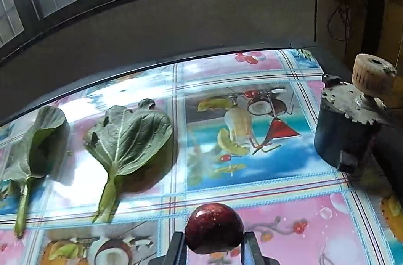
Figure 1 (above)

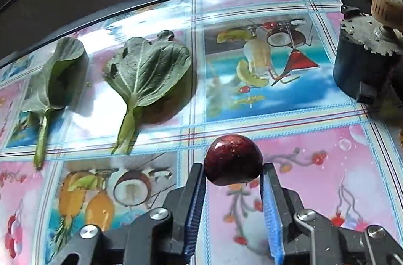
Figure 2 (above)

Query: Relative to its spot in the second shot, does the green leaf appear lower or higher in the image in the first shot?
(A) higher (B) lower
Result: B
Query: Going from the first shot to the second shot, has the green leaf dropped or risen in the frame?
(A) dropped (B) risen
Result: B
